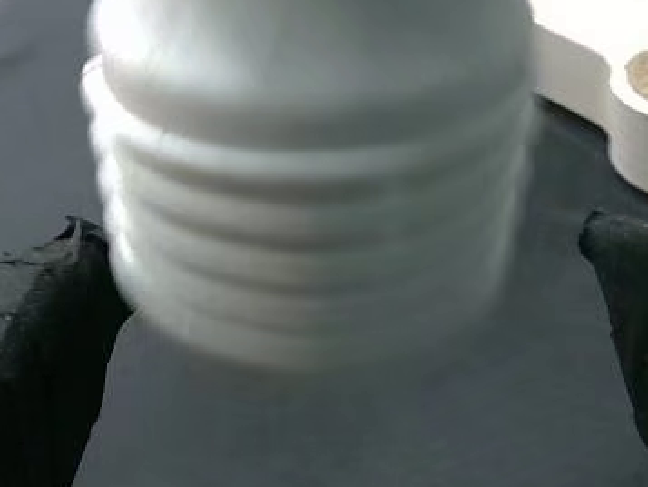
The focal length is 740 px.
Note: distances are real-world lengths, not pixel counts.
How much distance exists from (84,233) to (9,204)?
0.279 metres

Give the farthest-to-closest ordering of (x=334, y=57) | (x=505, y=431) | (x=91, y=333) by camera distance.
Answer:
(x=505, y=431), (x=91, y=333), (x=334, y=57)

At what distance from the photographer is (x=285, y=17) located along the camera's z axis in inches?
2.46

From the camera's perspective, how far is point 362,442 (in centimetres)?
21.5

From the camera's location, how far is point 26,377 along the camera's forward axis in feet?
0.231

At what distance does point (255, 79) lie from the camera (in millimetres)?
63

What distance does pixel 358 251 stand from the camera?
0.072 m

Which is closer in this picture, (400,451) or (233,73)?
(233,73)

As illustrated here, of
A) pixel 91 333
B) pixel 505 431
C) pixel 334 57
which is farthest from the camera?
pixel 505 431

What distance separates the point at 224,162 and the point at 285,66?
0.034ft

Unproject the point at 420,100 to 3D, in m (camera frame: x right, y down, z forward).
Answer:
(0.008, -0.012, 0.064)

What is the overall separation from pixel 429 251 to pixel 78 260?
1.51 inches

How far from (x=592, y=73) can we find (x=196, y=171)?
249mm

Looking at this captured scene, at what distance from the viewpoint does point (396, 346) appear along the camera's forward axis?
0.269ft

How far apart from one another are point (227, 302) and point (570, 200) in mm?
210

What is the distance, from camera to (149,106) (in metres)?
0.070

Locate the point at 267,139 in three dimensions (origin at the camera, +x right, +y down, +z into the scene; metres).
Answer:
(-0.005, -0.009, 0.063)

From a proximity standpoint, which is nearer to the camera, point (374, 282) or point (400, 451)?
point (374, 282)

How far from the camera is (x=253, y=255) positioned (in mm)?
74

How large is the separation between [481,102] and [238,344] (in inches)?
1.48

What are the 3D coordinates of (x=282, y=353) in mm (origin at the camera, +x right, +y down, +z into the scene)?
(-5, 12, 81)

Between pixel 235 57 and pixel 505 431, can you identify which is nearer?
pixel 235 57

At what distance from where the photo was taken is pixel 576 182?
0.271 meters
